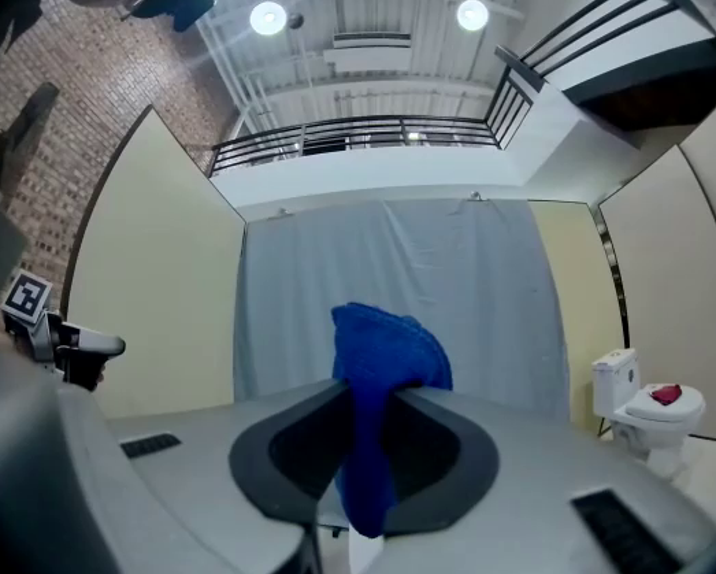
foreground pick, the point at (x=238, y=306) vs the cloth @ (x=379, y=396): The cloth @ (x=379, y=396).
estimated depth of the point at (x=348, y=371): 10.3 centimetres.
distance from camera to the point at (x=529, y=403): 83.8 centimetres.
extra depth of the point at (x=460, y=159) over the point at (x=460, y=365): 101.1 centimetres.
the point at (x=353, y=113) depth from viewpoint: 361.7 centimetres.
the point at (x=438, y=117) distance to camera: 229.4 centimetres.
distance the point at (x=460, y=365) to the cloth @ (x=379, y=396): 99.7 centimetres.
